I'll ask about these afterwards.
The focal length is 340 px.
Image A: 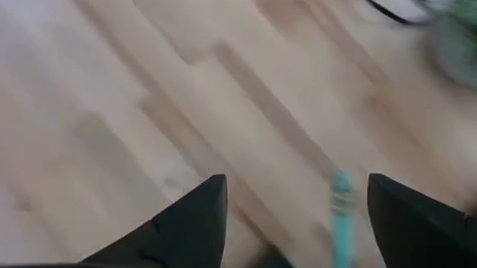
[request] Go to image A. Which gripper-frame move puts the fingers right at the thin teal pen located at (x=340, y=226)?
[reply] Should be 5.0 centimetres to the right, 13.4 centimetres down and 16.0 centimetres forward.
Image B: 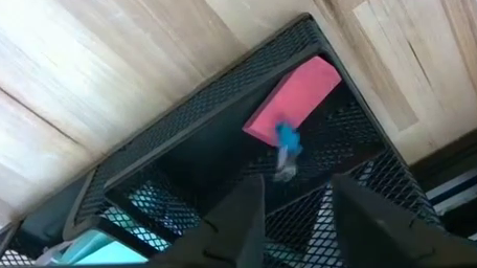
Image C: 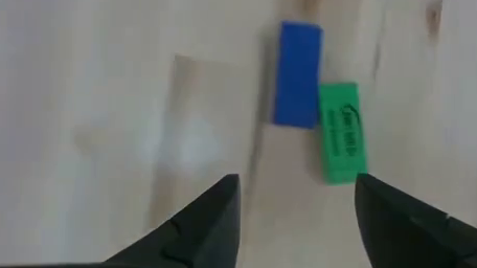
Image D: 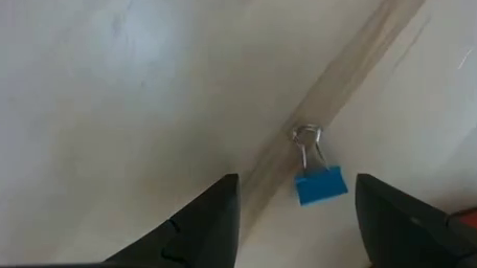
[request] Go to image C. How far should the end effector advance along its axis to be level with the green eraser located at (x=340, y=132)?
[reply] The green eraser located at (x=340, y=132): 5.8 centimetres.
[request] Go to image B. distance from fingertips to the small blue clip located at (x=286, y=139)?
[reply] 4.7 centimetres away.
